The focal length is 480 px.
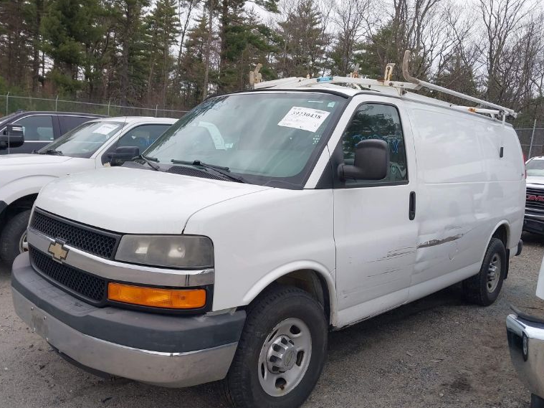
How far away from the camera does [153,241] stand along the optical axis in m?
2.47

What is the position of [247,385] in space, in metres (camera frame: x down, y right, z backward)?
(1.01, -0.14, -2.71)

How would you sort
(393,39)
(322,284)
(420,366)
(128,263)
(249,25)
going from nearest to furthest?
(128,263)
(322,284)
(420,366)
(393,39)
(249,25)

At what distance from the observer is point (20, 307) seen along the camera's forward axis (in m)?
3.08

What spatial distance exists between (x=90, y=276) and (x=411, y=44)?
965 inches

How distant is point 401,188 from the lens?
12.3 feet

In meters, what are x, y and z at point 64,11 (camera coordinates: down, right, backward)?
(-11.35, -12.24, -28.38)

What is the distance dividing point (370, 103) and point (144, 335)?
2.35 m

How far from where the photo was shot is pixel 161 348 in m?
2.38

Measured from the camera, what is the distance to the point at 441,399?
342 centimetres

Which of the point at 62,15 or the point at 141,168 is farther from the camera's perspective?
the point at 62,15

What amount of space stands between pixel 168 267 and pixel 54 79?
30402mm

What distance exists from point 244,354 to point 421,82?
2.84m

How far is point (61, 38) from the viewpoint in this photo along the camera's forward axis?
28.1m

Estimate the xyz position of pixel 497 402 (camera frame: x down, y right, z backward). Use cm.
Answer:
(140, 159, -344)

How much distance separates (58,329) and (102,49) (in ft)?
128

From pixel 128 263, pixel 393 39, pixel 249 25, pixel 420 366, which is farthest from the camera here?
pixel 249 25

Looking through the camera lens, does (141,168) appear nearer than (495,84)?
Yes

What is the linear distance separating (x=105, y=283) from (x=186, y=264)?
1.59 ft

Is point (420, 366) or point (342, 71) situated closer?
point (420, 366)

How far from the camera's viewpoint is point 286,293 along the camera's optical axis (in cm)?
288

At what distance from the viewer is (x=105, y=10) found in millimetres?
29563

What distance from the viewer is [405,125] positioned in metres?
3.97
